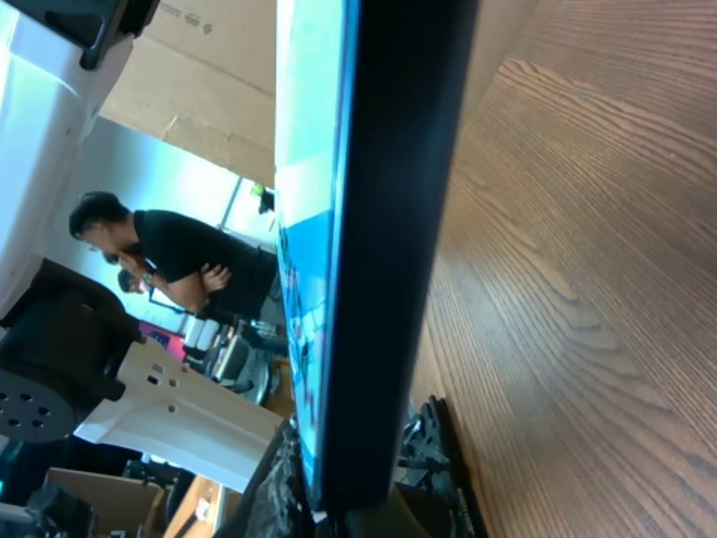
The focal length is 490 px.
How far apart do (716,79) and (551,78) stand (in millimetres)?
246

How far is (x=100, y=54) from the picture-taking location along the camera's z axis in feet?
0.63

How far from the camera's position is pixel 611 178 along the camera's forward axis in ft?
1.53

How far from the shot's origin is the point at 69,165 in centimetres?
22.8

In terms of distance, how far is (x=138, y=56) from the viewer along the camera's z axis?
0.76 m

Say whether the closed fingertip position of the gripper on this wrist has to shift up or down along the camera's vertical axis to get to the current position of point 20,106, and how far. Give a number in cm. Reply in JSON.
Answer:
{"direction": "up", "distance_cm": 10.3}

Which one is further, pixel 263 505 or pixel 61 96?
pixel 61 96

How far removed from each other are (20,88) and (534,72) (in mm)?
645

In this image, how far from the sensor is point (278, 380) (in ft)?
6.31

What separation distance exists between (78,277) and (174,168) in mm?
3337

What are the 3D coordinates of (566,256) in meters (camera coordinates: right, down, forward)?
(0.203, -0.012, 0.482)

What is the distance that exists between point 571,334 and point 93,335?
0.39 metres

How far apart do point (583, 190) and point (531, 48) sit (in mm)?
323

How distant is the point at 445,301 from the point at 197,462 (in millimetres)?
405

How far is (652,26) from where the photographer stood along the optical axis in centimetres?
49.5

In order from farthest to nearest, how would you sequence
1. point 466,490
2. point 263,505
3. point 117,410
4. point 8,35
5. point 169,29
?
point 169,29
point 466,490
point 117,410
point 8,35
point 263,505

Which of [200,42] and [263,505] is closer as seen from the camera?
[263,505]

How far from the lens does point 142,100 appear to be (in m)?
0.81

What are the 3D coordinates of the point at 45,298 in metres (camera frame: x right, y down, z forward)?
(-0.198, 0.018, 0.296)

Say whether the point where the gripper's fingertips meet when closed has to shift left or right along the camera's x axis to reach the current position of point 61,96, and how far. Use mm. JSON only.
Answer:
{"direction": "left", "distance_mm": 120}

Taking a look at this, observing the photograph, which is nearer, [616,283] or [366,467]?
[366,467]

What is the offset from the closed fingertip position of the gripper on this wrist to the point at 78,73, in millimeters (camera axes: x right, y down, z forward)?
(-112, -115, 99)

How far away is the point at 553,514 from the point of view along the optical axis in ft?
1.27

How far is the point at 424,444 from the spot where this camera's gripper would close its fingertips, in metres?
0.48

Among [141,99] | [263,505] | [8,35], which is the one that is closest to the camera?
[263,505]

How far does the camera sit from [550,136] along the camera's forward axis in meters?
0.58

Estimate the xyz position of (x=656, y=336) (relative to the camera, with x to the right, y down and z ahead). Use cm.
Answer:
(21.9, 5.0, 36.4)
